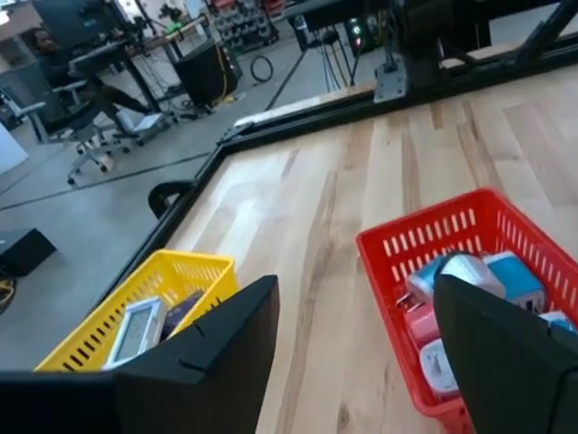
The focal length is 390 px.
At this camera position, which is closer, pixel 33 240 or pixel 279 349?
pixel 279 349

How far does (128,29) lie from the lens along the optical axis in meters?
3.92

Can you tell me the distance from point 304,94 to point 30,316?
2.68m

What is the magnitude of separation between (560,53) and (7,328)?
2838 millimetres

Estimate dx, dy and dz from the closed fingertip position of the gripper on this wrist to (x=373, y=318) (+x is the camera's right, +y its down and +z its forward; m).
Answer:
(0.046, 0.059, 0.190)

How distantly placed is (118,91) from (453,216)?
4.44 meters

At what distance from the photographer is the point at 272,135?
673 millimetres

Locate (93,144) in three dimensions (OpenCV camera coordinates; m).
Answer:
(-2.079, -0.779, 4.364)

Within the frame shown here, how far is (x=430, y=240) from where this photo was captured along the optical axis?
30.0 centimetres

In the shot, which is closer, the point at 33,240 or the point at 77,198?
the point at 33,240

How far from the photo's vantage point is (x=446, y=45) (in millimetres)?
563

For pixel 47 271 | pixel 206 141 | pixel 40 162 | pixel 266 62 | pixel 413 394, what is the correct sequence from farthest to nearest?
1. pixel 40 162
2. pixel 266 62
3. pixel 206 141
4. pixel 47 271
5. pixel 413 394

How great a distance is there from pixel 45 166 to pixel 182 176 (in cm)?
290.3

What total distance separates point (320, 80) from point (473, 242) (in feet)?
12.39

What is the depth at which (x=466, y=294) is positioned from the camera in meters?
0.09

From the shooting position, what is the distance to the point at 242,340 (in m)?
0.07

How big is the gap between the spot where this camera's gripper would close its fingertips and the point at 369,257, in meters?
0.18

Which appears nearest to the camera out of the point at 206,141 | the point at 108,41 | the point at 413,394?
the point at 413,394

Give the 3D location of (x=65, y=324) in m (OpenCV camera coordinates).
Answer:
(-1.165, 0.567, 2.140)

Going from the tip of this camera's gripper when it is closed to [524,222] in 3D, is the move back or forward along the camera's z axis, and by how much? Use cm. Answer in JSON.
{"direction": "forward", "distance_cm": 13.9}

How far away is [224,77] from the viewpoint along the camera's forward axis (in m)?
4.29

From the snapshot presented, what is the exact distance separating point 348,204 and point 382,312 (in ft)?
0.73

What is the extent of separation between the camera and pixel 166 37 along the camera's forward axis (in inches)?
169.20

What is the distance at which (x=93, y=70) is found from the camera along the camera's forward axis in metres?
3.94

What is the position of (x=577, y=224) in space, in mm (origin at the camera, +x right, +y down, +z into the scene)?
(230, 6, 289)

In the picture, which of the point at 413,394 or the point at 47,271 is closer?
the point at 413,394

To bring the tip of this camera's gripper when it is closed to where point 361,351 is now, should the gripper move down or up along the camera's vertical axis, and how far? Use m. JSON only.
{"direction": "down", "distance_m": 0.078}
